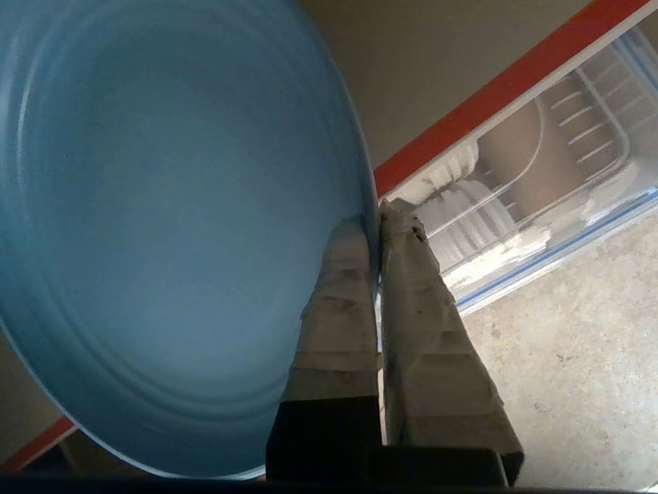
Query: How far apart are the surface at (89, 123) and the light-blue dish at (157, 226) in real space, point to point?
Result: approx. 5 centimeters
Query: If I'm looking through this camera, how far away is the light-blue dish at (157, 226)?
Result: approx. 18 centimeters
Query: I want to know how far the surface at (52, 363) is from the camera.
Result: approx. 18 centimeters
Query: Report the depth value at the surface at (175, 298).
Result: approx. 19 centimeters
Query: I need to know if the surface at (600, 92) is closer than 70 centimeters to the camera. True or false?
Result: true
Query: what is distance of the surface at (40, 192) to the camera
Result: approx. 19 centimeters
